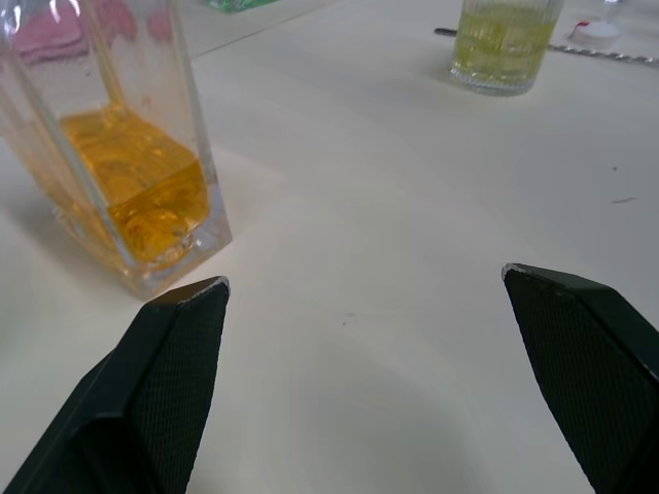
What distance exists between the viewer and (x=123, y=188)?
16.2cm

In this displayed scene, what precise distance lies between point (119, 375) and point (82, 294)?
15.3 cm

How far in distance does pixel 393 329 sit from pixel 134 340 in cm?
12.5

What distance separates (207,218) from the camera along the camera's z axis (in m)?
0.195

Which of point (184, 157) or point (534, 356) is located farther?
point (184, 157)

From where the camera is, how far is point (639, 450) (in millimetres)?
60

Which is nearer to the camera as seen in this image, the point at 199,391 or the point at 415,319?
the point at 199,391

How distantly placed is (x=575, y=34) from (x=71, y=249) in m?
0.491

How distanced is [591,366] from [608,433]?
0.42 inches

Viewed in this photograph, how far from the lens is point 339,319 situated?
0.593 feet

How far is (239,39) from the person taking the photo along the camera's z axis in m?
0.426

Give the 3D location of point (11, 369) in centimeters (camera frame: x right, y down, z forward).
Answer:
(-12.9, 5.0, 16.0)

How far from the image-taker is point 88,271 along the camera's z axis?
0.645 feet

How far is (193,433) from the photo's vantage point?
0.075m

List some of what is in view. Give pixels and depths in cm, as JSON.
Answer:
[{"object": "square bottle", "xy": [123, 184], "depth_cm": 16.3}]

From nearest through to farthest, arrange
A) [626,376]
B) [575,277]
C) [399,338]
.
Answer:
[626,376]
[575,277]
[399,338]

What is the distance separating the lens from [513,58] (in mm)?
298

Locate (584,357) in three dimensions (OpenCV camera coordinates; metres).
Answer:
(0.045, 0.020, 0.071)
